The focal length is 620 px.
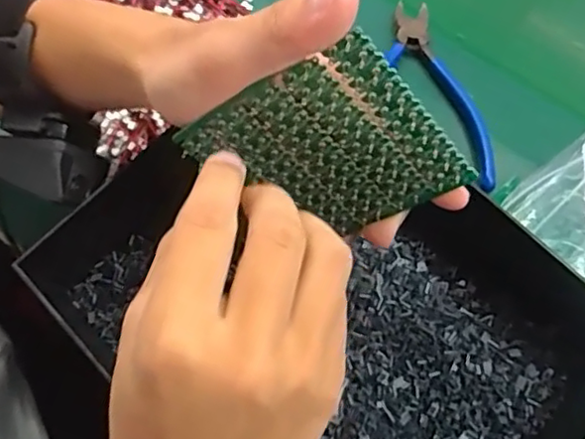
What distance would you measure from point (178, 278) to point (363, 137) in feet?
0.296

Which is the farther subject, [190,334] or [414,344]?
[414,344]

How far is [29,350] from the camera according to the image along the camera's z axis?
533 mm

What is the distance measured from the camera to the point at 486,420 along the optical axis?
0.306 m

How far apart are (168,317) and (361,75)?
10.3cm

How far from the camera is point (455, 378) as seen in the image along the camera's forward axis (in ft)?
1.026

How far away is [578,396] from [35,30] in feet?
1.024

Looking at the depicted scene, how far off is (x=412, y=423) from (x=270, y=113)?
173mm

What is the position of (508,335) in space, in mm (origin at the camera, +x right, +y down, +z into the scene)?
(111, 60, 320)

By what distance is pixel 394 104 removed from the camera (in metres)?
0.219

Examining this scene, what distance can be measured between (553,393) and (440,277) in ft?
0.261

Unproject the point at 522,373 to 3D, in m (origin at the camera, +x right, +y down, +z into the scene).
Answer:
(0.116, 0.078, 0.315)

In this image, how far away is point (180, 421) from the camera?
0.181 metres

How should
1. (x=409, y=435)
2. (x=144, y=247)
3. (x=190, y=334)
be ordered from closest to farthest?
(x=190, y=334) < (x=409, y=435) < (x=144, y=247)

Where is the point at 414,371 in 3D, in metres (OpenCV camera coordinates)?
(0.062, 0.077, 0.315)

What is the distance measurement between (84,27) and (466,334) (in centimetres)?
23.4

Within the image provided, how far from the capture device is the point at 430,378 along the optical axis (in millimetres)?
313

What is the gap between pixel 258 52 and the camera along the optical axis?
207mm

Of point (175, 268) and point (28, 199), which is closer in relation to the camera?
point (175, 268)

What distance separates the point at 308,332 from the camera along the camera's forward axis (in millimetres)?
198

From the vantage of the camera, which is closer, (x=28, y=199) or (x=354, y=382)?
(x=354, y=382)

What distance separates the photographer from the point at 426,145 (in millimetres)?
230

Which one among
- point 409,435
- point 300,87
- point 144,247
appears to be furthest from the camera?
point 144,247
